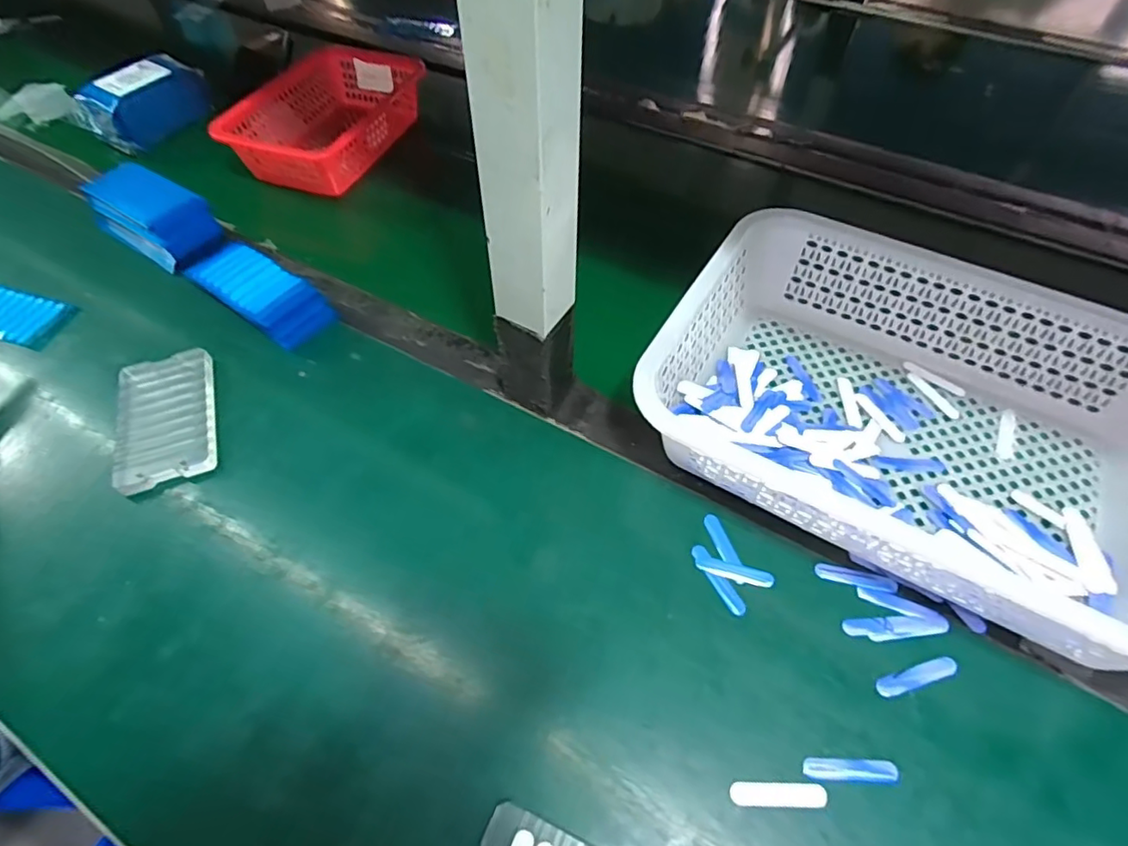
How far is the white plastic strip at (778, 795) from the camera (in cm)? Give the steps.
Edges: (729, 794), (828, 796)
Actual span ~ 5.4 cm
Span in the image = sqrt((828 - 729)**2 + (796 - 794)**2) = 99 px
Focal length ~ 580 px
Depth = focal length * actual span / span in the image = 580 * 5.4 / 99 = 31.6 cm
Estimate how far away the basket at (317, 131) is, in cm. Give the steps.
Edges: (263, 181), (391, 53)
Actual span ~ 21.9 cm
Span in the image = sqrt((391 - 263)**2 + (181 - 53)**2) = 181 px
Depth = focal length * actual span / span in the image = 580 * 21.9 / 181 = 70.2 cm
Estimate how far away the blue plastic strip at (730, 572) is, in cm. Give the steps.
Edges: (696, 563), (774, 583)
Actual span ~ 5.4 cm
Span in the image = sqrt((774 - 696)**2 + (583 - 563)**2) = 81 px
Depth = focal length * actual span / span in the image = 580 * 5.4 / 81 = 38.7 cm
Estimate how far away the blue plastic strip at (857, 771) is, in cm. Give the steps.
Edges: (802, 769), (899, 773)
Actual span ~ 5.4 cm
Span in the image = sqrt((899 - 802)**2 + (773 - 769)**2) = 97 px
Depth = focal length * actual span / span in the image = 580 * 5.4 / 97 = 32.3 cm
